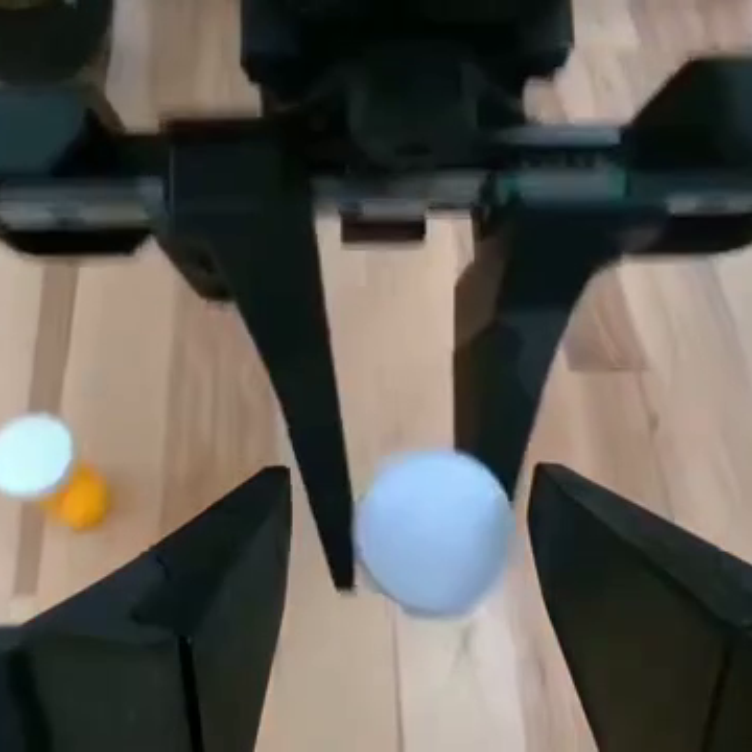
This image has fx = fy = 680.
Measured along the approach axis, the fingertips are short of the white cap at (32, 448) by 94 millimetres.
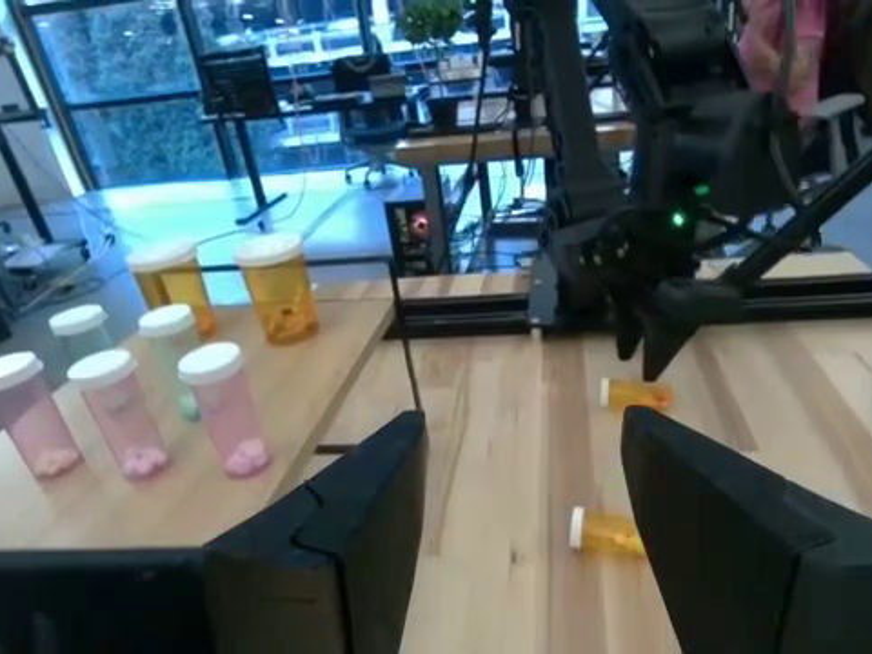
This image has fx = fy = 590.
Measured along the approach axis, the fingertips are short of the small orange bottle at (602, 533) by 226 millimetres.
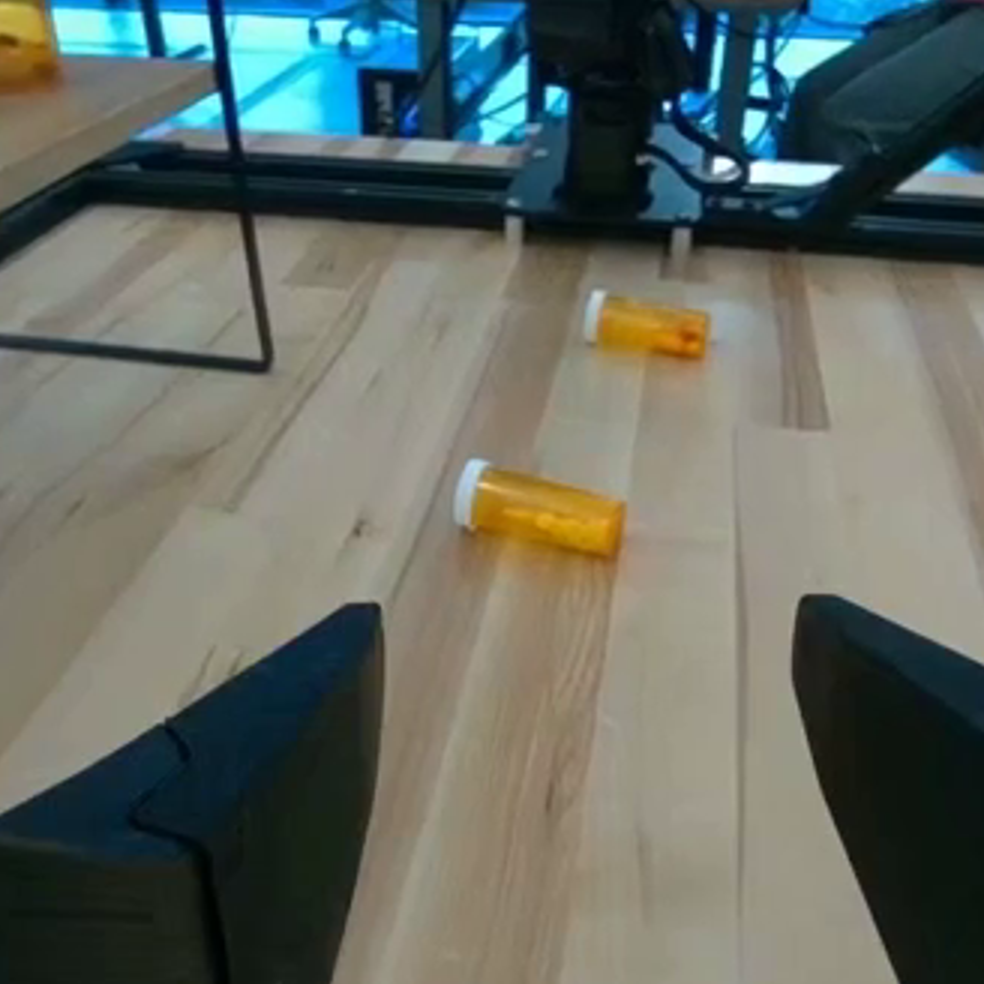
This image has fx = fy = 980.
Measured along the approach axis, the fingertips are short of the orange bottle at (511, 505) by 249 millimetres.
